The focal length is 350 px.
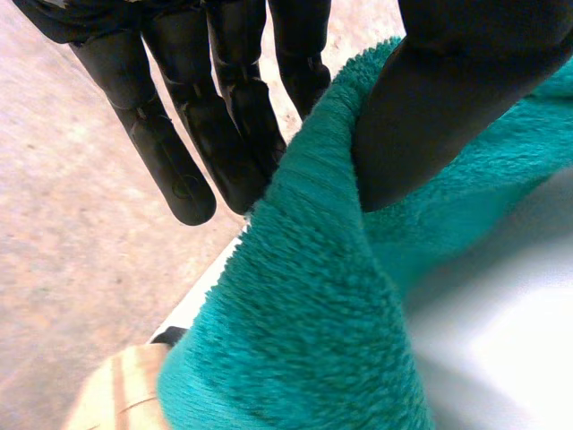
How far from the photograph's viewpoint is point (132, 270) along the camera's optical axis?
560mm

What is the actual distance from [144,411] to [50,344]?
1.362 feet

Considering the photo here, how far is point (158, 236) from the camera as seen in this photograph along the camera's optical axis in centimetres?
57.7

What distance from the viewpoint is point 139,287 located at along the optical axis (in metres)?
0.566

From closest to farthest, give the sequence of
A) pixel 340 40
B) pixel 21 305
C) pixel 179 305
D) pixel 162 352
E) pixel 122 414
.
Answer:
pixel 122 414 → pixel 162 352 → pixel 21 305 → pixel 179 305 → pixel 340 40

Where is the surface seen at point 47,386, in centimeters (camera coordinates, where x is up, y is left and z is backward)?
(-24.6, 35.0, -50.9)

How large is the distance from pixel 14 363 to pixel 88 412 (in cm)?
40.0

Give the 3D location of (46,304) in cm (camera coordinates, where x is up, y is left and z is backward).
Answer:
(-12.5, 34.9, -50.4)

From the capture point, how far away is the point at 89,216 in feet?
1.733

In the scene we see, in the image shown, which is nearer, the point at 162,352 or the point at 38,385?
the point at 162,352

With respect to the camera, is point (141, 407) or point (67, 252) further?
point (67, 252)

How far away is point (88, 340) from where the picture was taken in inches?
20.94

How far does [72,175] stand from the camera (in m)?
0.516

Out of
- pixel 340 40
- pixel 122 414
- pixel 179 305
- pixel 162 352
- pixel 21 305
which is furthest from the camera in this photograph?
pixel 340 40

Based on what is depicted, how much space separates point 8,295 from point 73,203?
15.0cm

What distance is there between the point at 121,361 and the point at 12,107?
1.473 ft

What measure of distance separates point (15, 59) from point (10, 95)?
1.98 inches

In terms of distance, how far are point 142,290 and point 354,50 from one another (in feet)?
2.120

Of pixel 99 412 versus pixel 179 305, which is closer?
pixel 99 412

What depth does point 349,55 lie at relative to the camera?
756 millimetres

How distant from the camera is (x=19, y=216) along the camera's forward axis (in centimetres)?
48.6

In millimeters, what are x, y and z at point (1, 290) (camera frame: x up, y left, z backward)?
(-100, 393, -479)

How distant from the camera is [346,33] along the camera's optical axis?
75.2 centimetres
